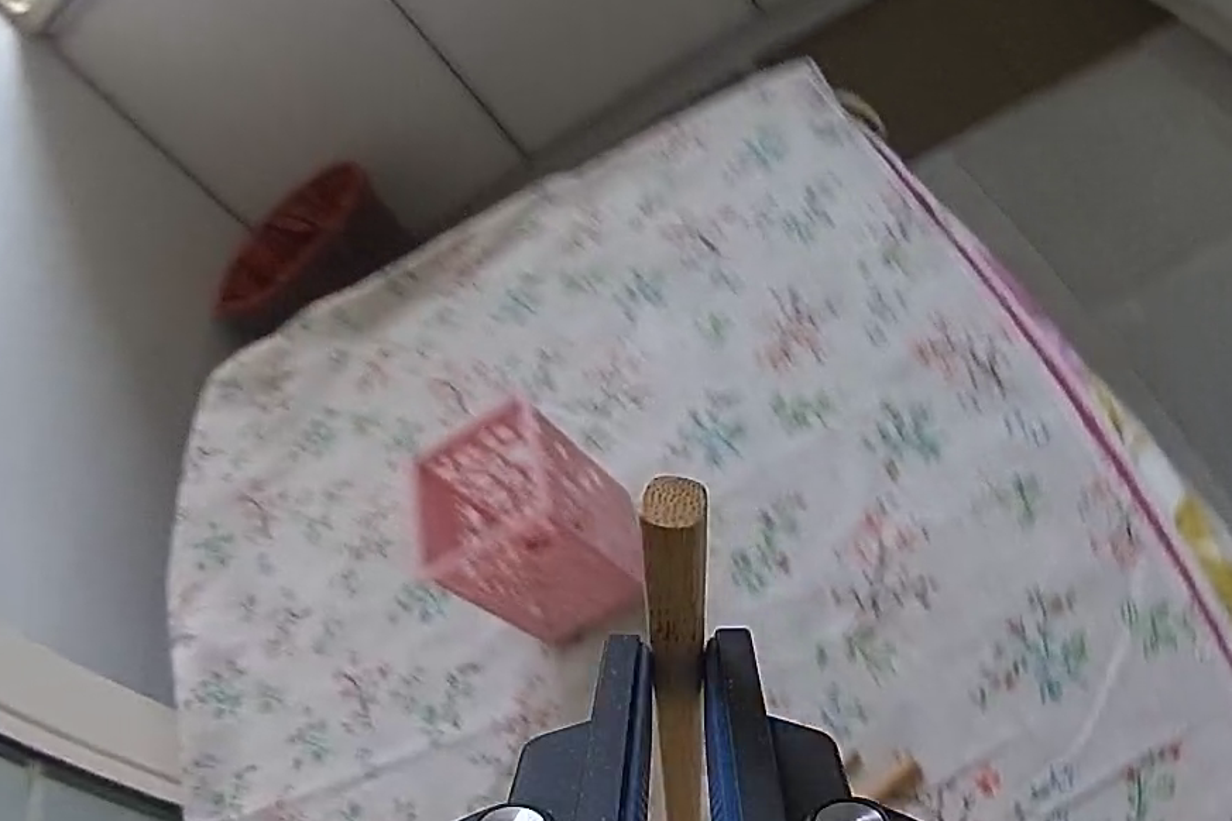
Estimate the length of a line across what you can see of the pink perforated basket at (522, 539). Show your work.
Actual size ≈ 12.8 cm
Edge pixels: (431, 448), (622, 617)
Size in the image = √((622 − 431)² + (617 − 448)²) = 255 px
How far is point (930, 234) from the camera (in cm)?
46.4
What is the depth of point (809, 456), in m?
0.43
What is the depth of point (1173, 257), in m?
0.73
